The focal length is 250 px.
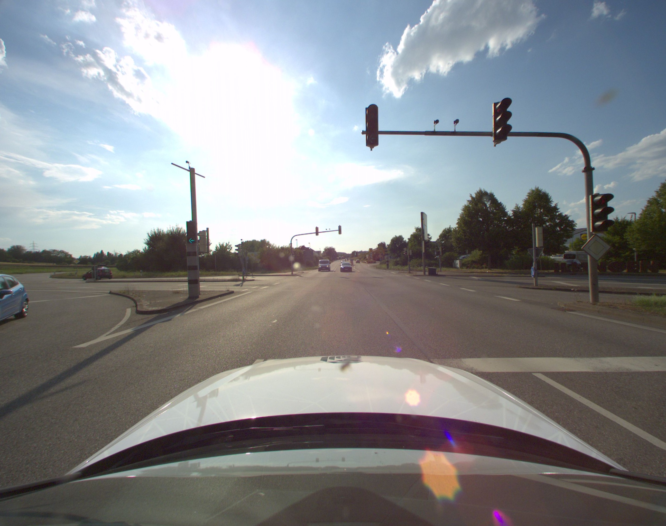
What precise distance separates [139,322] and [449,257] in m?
42.7

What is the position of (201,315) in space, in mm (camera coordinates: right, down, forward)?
(-4182, 1640, 7641)

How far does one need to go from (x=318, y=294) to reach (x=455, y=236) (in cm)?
2485

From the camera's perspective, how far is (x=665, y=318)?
18.7 ft

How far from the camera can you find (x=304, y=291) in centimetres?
1358

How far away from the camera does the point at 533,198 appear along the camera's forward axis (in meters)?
27.4

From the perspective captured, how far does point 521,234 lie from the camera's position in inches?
1074

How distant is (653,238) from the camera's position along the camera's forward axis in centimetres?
2228

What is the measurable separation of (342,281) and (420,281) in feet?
19.8

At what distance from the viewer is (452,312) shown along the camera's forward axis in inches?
290

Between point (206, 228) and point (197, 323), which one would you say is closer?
point (197, 323)

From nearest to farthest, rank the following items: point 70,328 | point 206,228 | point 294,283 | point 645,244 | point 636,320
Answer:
point 636,320, point 70,328, point 206,228, point 294,283, point 645,244

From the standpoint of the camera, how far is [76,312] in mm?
8812

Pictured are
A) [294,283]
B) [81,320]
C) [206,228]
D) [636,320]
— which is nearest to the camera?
[636,320]

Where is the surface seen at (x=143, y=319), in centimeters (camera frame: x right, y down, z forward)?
(-561, 167, 720)

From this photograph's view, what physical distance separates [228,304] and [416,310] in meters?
7.09

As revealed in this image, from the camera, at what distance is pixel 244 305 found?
367 inches

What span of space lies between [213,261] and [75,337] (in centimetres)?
4334

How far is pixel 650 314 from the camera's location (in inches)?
239

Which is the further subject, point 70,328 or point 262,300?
point 262,300

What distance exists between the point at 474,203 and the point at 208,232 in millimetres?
29120

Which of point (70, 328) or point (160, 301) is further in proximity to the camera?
point (160, 301)

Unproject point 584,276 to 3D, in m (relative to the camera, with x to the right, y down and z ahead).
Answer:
(20.92, 1.24, 21.14)
